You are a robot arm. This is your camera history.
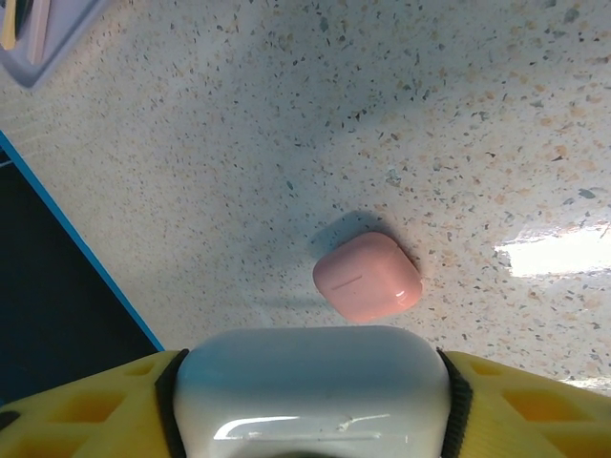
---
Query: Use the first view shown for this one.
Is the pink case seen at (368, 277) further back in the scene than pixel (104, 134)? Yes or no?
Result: No
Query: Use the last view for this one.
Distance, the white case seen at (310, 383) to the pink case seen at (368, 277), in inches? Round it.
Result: 5
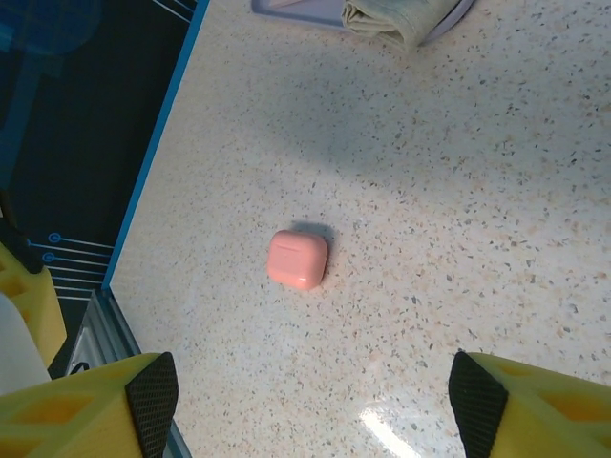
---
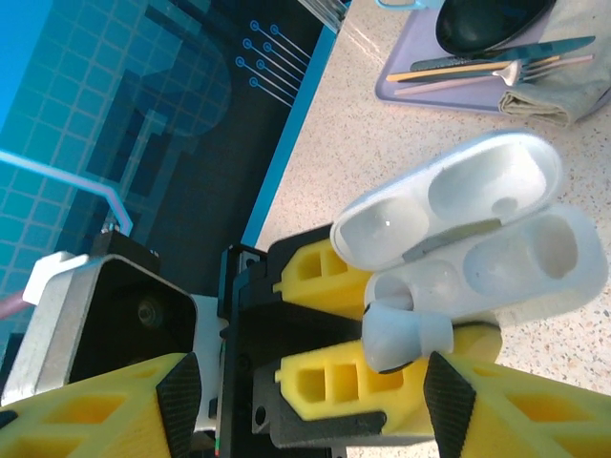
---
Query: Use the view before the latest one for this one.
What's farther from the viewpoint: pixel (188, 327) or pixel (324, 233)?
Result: pixel (188, 327)
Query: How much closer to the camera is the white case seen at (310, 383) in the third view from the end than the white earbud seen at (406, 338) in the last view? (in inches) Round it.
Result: 1
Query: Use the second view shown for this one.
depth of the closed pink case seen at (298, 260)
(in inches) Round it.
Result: 11
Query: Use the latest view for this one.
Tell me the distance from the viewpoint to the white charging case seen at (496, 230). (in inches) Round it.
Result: 4
